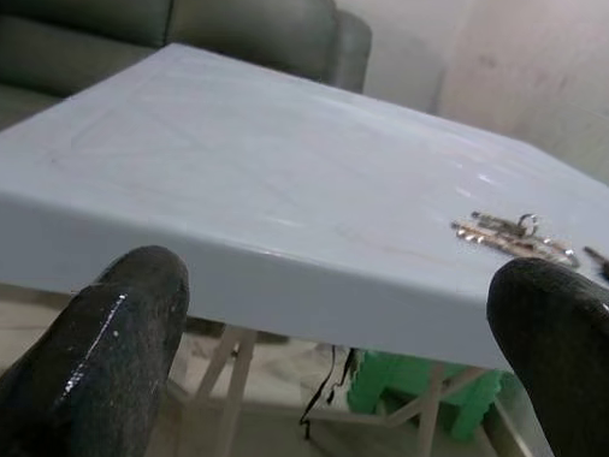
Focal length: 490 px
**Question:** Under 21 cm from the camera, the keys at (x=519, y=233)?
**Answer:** no

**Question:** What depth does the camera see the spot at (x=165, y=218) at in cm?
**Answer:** It's about 22.5 cm away.

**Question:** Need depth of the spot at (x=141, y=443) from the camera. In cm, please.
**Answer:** Its depth is about 7.7 cm.

